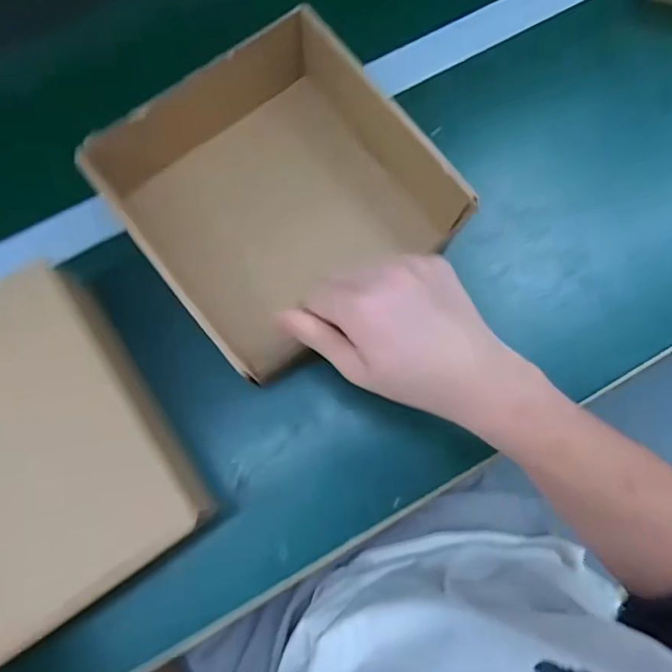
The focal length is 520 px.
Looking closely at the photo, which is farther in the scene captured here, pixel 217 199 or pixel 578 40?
pixel 578 40

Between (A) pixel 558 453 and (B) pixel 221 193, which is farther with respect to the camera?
(B) pixel 221 193

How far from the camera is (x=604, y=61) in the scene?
0.485 m

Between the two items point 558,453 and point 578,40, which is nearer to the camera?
point 558,453

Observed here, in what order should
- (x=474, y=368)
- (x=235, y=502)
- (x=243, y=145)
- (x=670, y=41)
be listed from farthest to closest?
1. (x=670, y=41)
2. (x=243, y=145)
3. (x=235, y=502)
4. (x=474, y=368)

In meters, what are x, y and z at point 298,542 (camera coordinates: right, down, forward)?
(-0.028, 0.152, 0.382)

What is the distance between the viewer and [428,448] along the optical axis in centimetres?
41.4

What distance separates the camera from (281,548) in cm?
37.9

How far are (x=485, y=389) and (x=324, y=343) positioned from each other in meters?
0.098

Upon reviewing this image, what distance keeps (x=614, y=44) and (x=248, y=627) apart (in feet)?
2.141

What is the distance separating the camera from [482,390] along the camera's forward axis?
303 millimetres

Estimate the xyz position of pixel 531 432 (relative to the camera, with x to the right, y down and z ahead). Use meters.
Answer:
(0.113, 0.056, 0.302)

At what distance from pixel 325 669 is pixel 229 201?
0.367m

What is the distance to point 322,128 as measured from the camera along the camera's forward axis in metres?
0.425

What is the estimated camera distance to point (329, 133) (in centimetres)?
42.7

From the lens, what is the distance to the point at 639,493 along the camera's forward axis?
12.30 inches

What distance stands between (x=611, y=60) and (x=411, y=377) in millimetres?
393

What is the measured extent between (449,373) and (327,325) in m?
0.078

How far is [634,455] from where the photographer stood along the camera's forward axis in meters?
0.317

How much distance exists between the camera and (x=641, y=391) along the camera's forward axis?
1241 mm

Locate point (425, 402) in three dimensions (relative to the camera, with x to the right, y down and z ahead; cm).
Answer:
(5.4, 4.0, 31.4)

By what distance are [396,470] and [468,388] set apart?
5.27 inches

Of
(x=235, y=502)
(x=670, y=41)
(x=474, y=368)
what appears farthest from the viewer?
(x=670, y=41)
